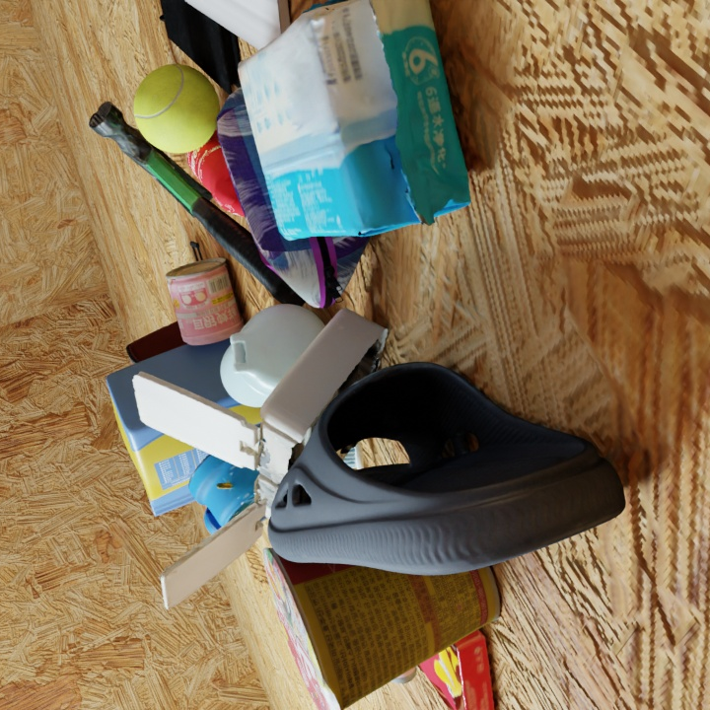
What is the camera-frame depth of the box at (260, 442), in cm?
55.8
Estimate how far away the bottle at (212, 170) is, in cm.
71.7
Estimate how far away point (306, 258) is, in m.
0.53
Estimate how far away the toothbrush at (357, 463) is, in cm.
68.9
